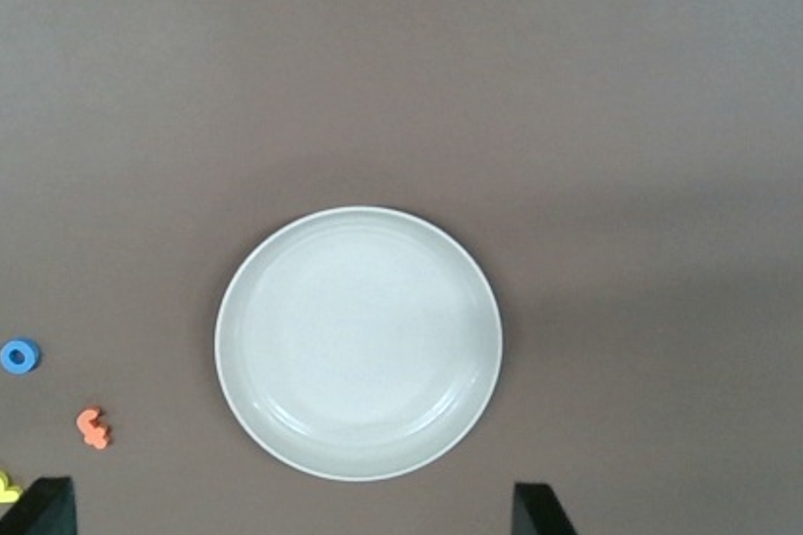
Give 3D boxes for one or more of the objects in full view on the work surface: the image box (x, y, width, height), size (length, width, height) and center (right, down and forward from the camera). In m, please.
white plate: [215, 207, 287, 274], [0.193, 0.192, 0.017], [-0.030, 0.055, 0.528] m

